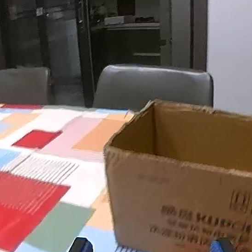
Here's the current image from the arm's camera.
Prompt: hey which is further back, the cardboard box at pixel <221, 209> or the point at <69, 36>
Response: The point at <69, 36>, it's more distant.

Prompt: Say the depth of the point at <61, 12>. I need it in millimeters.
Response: I'd estimate 1733 mm.

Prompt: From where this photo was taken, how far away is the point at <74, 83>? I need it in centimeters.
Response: Approximately 193.0 cm.

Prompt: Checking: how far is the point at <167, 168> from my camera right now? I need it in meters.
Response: About 0.262 m.

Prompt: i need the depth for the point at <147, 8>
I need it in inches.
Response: Roughly 146.1 in.

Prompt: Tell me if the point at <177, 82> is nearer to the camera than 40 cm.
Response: no

